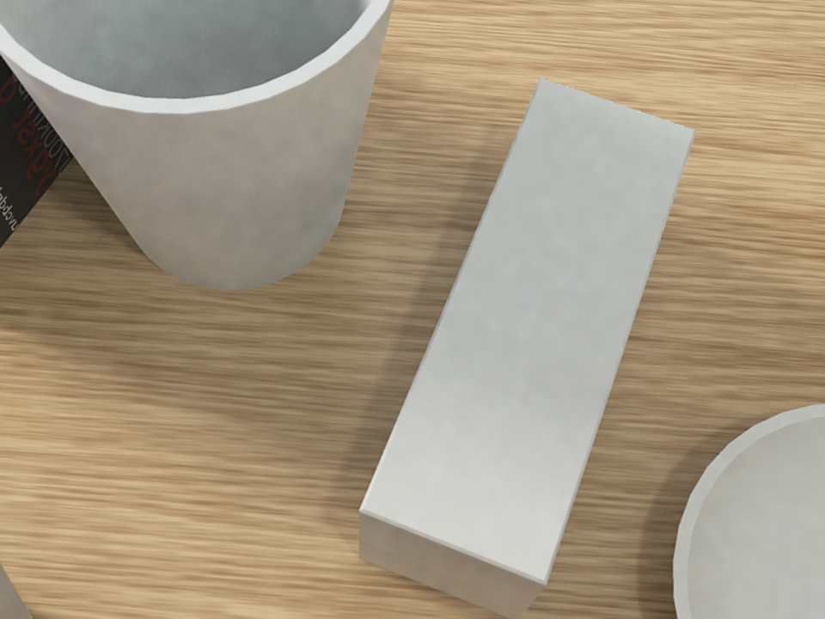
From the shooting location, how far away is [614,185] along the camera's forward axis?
24.8 centimetres

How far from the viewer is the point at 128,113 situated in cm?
19.0

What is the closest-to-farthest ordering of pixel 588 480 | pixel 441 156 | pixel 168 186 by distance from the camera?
pixel 168 186, pixel 588 480, pixel 441 156

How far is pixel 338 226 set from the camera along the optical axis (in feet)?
0.948

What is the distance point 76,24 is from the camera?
0.811ft

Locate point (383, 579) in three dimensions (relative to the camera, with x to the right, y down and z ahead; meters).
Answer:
(-0.007, 0.062, 0.251)

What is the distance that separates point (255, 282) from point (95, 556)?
7.6cm

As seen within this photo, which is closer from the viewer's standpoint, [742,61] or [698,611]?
[698,611]

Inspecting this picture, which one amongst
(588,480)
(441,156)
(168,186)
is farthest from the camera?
(441,156)

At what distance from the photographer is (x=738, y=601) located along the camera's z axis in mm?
248

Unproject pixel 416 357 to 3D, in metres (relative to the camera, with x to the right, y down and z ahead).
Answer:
(0.001, 0.012, 0.274)

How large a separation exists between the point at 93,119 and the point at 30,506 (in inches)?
4.03

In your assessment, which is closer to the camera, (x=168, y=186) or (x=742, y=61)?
(x=168, y=186)

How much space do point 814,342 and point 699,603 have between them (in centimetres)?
8.0

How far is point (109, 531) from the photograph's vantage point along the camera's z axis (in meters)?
0.252

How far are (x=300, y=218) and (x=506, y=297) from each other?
0.170 feet

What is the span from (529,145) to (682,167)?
0.115ft

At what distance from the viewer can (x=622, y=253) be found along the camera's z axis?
240 millimetres

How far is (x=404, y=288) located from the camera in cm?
28.2

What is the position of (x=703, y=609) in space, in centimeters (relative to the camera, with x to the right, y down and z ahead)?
(6.3, 6.5, 23.9)

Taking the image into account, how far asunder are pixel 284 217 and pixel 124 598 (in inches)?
3.64

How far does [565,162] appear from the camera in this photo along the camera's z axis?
0.250 meters
